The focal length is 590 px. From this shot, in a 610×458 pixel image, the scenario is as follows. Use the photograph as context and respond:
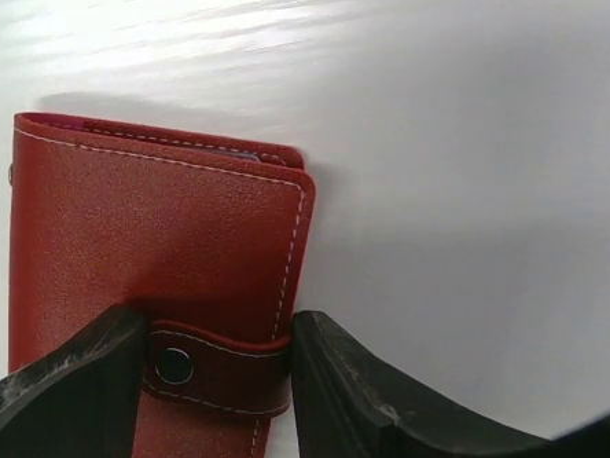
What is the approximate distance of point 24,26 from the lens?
14.8 centimetres

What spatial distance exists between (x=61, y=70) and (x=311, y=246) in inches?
3.17

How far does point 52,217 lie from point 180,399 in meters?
0.056

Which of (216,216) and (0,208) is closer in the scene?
(216,216)

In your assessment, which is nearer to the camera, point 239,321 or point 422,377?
point 239,321

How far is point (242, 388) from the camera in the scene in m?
0.144

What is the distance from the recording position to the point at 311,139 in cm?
15.1

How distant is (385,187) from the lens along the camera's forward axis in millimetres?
153

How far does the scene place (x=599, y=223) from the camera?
153mm

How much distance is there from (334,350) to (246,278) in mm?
38

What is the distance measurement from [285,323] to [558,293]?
70mm

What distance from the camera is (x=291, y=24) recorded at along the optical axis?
145 millimetres

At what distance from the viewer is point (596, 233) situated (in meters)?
0.153

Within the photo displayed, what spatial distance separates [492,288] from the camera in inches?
6.23

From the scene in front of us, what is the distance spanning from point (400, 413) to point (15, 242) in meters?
0.110

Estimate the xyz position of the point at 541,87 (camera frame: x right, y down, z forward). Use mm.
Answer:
(54, -32, 146)

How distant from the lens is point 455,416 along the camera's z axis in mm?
82

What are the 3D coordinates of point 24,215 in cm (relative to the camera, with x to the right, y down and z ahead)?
(-7.1, -0.4, 14.1)

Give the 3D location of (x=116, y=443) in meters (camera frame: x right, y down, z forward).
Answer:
(-0.036, 0.041, 0.109)

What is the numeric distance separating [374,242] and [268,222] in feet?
0.107
